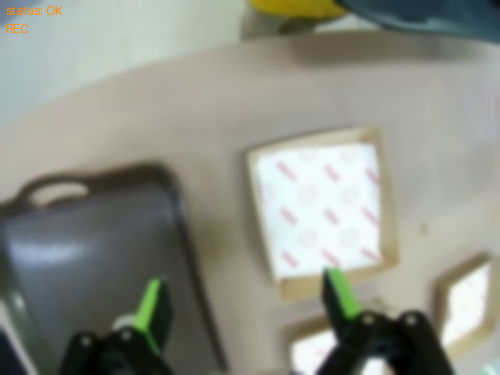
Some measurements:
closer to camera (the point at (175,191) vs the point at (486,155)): the point at (175,191)
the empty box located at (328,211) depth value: 27.9 centimetres
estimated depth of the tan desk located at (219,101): 26.7 centimetres
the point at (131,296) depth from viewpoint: 27.2 centimetres
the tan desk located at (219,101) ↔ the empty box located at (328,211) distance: 15.4 centimetres
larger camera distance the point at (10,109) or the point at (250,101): the point at (10,109)
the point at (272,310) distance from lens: 28.4 centimetres
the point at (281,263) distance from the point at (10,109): 153.5 centimetres
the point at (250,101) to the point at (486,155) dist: 32.5 centimetres
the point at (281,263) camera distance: 27.9 centimetres
